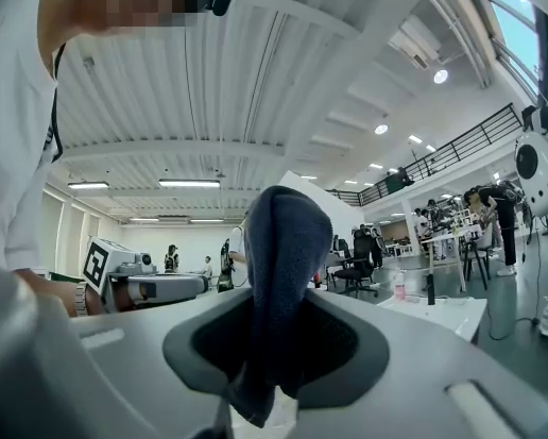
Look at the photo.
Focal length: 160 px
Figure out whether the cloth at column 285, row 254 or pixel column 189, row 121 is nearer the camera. The cloth at column 285, row 254.
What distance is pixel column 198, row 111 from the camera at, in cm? Pixel column 198, row 111 sits about 165.5 cm away.
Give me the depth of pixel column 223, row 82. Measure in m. That's 1.338 m.
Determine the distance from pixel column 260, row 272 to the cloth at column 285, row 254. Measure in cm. 1.8 cm
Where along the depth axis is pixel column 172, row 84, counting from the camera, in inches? I'd estimate 48.3 in.
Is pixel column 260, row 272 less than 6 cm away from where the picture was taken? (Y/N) N
